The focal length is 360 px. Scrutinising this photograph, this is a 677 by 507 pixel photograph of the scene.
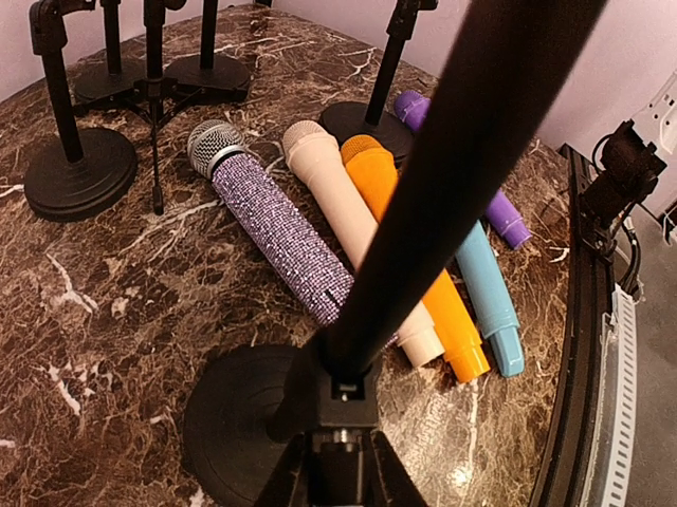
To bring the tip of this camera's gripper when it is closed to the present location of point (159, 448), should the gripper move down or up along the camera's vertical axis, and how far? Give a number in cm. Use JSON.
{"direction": "down", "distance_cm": 6.0}

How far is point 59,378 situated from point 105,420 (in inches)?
1.70

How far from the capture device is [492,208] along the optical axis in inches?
13.88

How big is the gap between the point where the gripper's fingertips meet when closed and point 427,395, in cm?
16.7

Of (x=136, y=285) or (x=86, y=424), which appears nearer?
(x=86, y=424)

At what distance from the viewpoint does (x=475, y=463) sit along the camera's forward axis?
0.213 m

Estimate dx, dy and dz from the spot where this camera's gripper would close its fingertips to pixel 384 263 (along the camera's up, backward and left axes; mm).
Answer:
(53, 39, -6)

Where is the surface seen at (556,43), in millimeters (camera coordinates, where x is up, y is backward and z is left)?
(21, -27, -23)

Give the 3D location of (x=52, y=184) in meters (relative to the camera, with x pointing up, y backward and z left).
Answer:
(0.060, -0.240, 0.234)

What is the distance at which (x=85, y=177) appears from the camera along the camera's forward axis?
0.817 ft

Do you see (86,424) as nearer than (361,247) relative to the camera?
Yes

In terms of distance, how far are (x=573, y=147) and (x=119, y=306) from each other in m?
0.777

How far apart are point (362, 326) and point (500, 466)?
0.238 m

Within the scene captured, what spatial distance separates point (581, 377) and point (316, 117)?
398 mm

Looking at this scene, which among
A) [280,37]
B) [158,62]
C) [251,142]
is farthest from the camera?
[280,37]

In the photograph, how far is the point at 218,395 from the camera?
194 millimetres

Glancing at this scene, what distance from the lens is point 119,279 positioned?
231 mm

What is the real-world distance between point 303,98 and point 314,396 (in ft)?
1.355

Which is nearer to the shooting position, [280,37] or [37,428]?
[37,428]

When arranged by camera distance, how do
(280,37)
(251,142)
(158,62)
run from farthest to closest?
1. (280,37)
2. (251,142)
3. (158,62)

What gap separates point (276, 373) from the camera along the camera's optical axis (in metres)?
0.209

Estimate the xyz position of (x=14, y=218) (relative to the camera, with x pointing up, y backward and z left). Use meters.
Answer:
(0.032, -0.230, 0.273)

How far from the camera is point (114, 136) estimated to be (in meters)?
0.286

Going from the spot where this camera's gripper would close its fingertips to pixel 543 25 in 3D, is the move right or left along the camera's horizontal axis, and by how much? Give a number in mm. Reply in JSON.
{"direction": "right", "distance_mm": 19}

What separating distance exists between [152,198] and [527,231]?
35.3 centimetres

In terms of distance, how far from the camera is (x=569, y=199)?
1.509 ft

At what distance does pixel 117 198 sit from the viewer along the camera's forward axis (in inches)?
10.50
